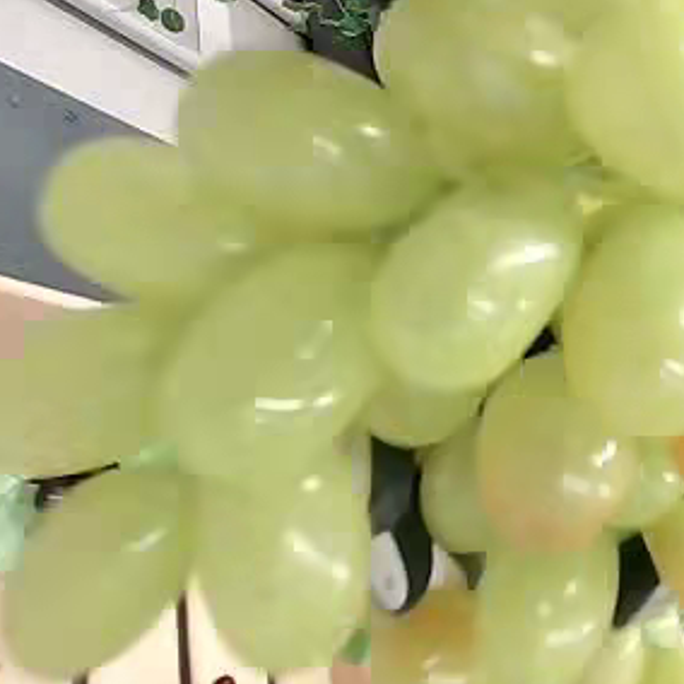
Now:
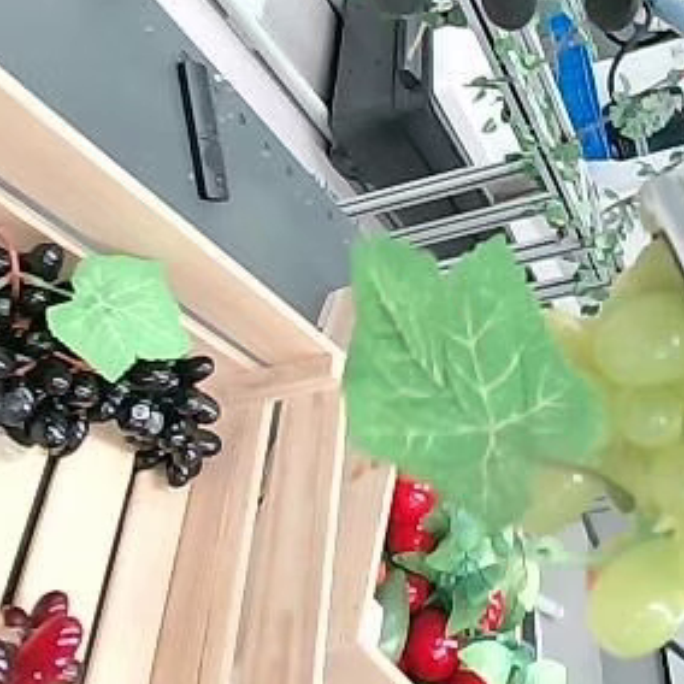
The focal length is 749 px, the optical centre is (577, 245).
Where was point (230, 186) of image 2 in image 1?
hidden
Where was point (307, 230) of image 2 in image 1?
hidden
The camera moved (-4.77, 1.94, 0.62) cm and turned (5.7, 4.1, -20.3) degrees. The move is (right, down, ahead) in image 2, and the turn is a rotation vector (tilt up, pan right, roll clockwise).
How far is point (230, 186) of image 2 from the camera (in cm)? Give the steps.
Match in image 1: hidden, so can't triangulate
Depth by eye ≈ 71.7 cm
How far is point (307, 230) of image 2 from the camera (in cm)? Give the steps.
Match in image 1: hidden, so can't triangulate
Depth by eye ≈ 85.3 cm
